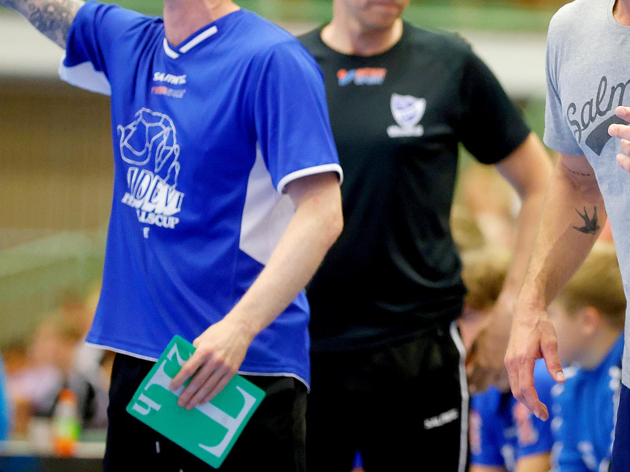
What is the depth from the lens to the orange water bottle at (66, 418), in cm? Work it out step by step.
Edge pixels: (66, 388), (66, 456)
Physical size across the view ≈ 39.2 cm
Size in pixels = 456 - 388 = 68 px
Focal length ≈ 2350 px
Distance from the camera = focal length × physical size / size in pixels = 2350 × 39.2 / 68 = 1354.7 cm
